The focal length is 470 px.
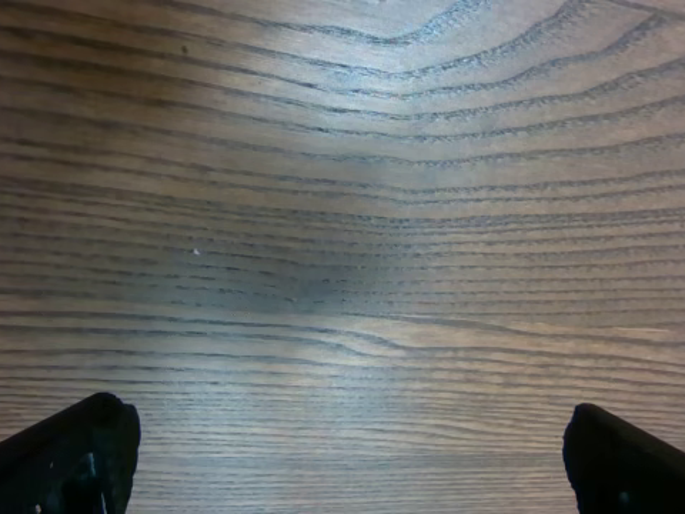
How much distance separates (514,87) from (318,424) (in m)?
0.15

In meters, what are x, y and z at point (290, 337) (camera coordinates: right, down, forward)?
(-0.020, 0.031, 0.178)

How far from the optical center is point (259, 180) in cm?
15.3

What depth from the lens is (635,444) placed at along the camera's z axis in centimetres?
7.4

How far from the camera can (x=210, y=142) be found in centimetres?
14.5

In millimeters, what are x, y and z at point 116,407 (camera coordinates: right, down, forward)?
(-46, 31, 94)

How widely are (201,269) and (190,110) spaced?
5.3 cm

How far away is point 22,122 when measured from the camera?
13.4 cm

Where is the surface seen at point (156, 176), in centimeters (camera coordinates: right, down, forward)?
(-5.9, -2.5, 14.7)

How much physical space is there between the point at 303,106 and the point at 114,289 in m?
0.09

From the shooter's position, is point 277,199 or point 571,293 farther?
point 571,293

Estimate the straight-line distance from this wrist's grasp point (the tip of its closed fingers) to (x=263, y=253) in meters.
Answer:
0.08

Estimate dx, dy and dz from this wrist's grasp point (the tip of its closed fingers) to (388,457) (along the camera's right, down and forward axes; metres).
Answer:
(0.022, 0.058, 0.116)

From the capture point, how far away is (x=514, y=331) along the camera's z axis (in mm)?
195

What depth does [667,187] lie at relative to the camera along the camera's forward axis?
0.18 m

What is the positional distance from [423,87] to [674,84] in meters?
0.09

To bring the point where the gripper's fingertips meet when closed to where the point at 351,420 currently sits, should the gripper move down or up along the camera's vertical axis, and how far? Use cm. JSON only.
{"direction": "down", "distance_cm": 3.6}

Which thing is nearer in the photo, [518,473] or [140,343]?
[140,343]

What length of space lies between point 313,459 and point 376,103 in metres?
0.15

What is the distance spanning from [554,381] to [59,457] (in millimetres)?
199

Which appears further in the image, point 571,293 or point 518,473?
point 518,473

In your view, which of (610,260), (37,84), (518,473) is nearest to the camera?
(37,84)

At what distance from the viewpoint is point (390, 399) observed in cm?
19.8

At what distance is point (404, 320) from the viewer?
0.18 m

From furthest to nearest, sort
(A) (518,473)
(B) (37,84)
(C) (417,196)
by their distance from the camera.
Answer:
(A) (518,473), (C) (417,196), (B) (37,84)

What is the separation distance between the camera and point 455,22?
0.14 m

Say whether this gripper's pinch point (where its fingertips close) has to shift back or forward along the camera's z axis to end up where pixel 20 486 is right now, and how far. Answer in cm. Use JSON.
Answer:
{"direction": "back", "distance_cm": 2.9}
